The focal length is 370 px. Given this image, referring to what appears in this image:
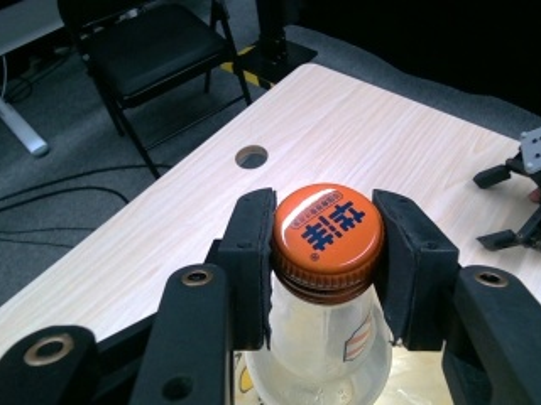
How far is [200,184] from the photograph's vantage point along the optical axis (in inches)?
21.08

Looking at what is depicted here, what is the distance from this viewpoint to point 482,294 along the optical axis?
6.4 centimetres

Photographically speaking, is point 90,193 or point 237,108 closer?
point 90,193

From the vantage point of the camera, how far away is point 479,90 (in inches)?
51.65

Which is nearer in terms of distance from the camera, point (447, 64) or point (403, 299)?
point (403, 299)

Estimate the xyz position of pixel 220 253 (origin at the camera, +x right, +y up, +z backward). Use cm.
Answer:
(-1.0, -1.1, -7.7)

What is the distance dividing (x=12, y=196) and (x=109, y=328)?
1.292 meters

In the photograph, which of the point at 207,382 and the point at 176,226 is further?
the point at 176,226

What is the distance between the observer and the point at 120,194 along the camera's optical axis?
137.5 cm

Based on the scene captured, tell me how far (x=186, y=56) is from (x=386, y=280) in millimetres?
1154

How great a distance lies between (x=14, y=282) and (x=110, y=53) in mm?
792

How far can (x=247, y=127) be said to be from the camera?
23.41 inches

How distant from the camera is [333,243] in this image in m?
0.086

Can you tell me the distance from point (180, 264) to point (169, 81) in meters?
0.813

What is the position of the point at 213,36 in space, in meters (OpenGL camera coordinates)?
(-0.176, 0.522, -1.159)

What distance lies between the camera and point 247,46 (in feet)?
6.088

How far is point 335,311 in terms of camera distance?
0.305 ft
